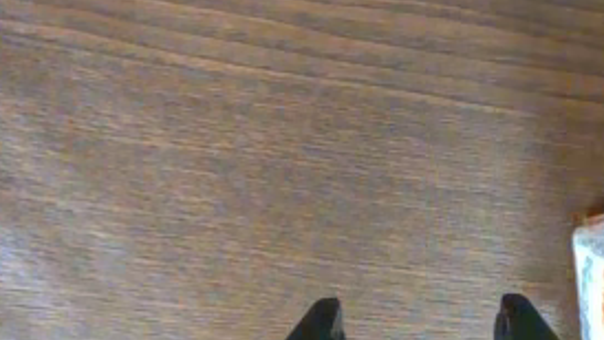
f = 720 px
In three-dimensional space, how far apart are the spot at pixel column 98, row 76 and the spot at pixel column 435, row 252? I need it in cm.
It's about 10.6 cm.
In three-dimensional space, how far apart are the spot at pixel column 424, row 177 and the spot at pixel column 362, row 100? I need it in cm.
It's about 2.9 cm.
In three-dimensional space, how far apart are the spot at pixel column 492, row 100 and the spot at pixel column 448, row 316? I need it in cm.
It's about 7.0 cm.
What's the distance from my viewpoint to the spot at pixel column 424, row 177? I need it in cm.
Maybe 20.2 cm.
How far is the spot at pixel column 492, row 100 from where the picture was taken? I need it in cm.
19.1 cm from the camera.
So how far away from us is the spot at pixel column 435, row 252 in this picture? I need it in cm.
That's 21.1 cm.
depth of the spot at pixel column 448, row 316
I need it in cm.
22.0 cm from the camera.
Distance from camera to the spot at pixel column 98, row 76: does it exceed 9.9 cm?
yes
